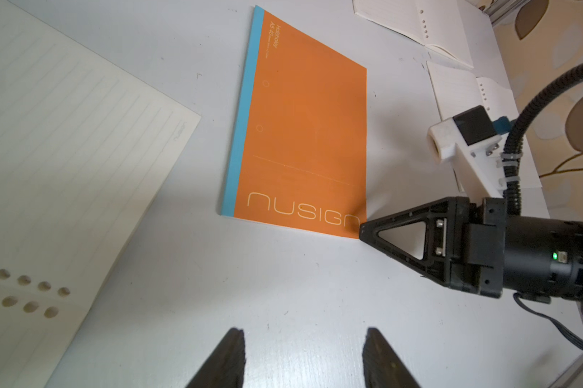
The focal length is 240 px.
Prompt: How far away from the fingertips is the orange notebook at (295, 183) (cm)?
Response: 15.4

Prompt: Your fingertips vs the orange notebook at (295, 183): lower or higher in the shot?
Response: lower

